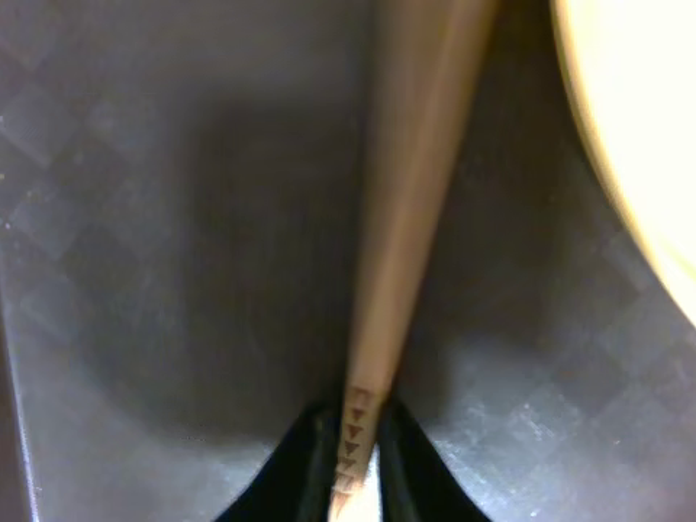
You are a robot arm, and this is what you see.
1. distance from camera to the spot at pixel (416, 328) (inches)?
3.6 in
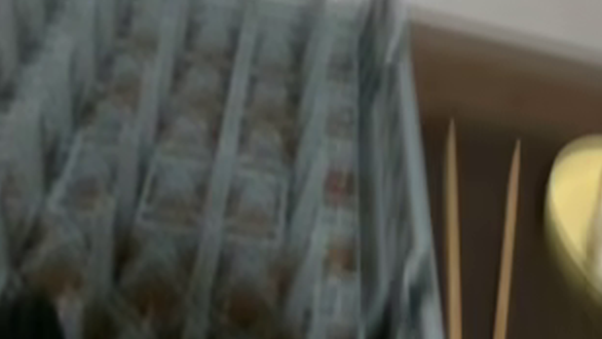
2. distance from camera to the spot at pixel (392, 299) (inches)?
13.6 in
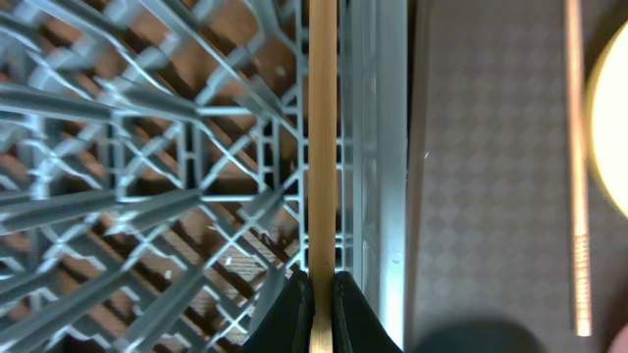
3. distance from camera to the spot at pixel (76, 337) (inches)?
8.5 in
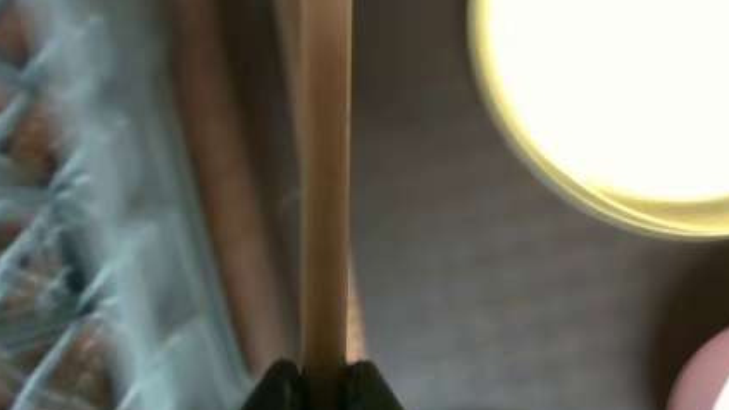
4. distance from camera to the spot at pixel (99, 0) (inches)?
7.8 in
